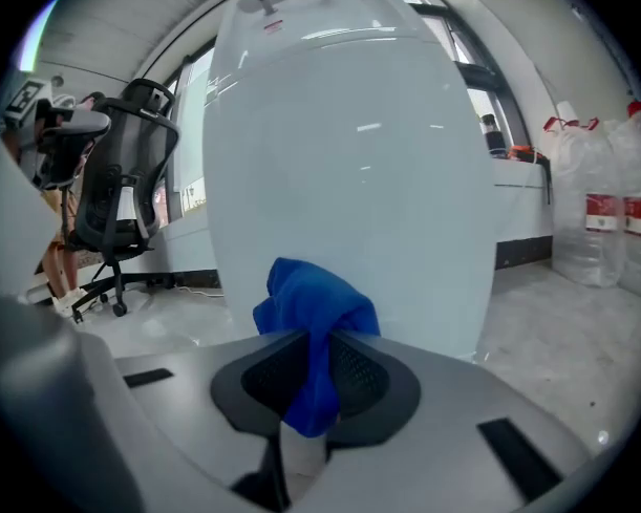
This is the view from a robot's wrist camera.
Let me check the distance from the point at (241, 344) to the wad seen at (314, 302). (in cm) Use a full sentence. The point at (241, 344) and the wad seen at (314, 302) are 5.2 centimeters apart.
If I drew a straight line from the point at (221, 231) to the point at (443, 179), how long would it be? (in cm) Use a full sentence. Measured in 3D, the distance from the point at (221, 231) to the point at (443, 179) is 22.1 centimeters.
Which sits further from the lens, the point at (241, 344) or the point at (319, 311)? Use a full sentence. Of the point at (319, 311) and the point at (241, 344), the more remote from the camera is the point at (319, 311).
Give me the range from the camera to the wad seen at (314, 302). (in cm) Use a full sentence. From the viewpoint of this photo, the wad seen at (314, 302) is 10.6 centimeters away.
